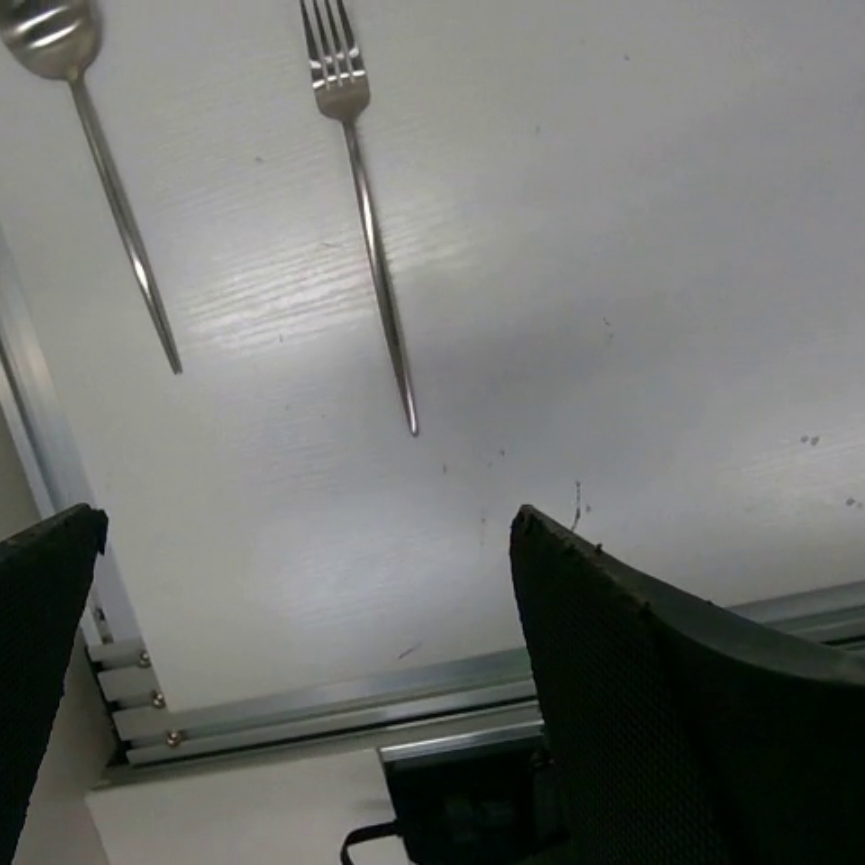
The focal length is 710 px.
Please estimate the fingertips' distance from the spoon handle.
304 mm
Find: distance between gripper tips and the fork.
280 mm
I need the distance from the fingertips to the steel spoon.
326 mm
